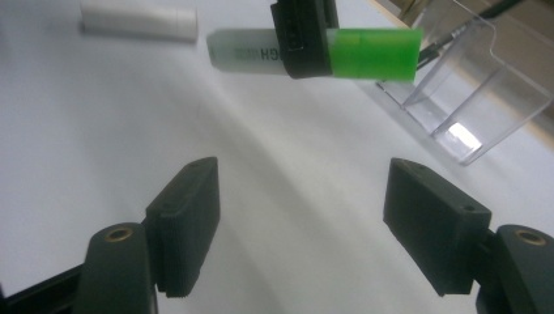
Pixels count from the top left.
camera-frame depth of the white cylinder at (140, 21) The white cylinder at (140, 21) sits about 23.4 cm away.
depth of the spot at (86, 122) The spot at (86, 122) sits about 17.8 cm away.
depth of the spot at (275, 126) The spot at (275, 126) sits about 22.7 cm away.
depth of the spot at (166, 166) The spot at (166, 166) sits about 17.6 cm away.
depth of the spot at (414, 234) The spot at (414, 234) sits about 8.6 cm away.
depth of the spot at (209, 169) The spot at (209, 169) sits about 9.1 cm away.
